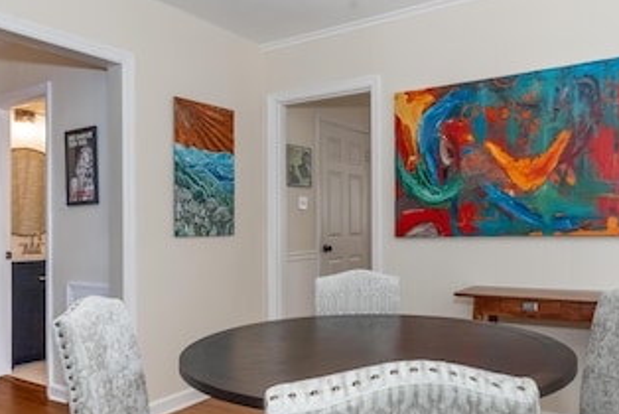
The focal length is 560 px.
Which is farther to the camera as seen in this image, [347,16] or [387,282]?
[347,16]

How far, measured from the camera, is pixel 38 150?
5.38 metres

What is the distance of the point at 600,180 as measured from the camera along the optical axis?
2787 mm

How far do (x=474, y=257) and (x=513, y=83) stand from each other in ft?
3.26

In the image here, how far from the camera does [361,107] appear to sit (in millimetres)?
5195

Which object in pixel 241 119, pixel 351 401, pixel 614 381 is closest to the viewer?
pixel 351 401

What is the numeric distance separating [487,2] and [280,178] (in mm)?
1807

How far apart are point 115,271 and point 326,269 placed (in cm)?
191

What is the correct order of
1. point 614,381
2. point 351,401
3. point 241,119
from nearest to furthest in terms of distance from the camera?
point 351,401 → point 614,381 → point 241,119

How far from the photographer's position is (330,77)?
12.8 ft

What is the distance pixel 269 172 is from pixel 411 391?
3476 mm

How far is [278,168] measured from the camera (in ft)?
13.7

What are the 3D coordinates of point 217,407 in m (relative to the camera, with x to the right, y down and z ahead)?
(-0.58, 1.29, 3.53)

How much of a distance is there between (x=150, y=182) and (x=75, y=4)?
0.99 meters

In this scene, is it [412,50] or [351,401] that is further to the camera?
[412,50]

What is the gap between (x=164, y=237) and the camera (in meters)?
3.49

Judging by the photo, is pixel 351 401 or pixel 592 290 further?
pixel 592 290

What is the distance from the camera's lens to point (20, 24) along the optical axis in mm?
2868

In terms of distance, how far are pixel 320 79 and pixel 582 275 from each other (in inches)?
84.3

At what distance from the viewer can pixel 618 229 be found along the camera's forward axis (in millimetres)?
2732

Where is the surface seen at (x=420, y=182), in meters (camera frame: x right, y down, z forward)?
(0.69, -0.14, 3.40)

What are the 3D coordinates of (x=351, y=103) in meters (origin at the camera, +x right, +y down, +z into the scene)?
(0.38, -0.85, 4.81)

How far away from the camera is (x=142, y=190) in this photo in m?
3.39
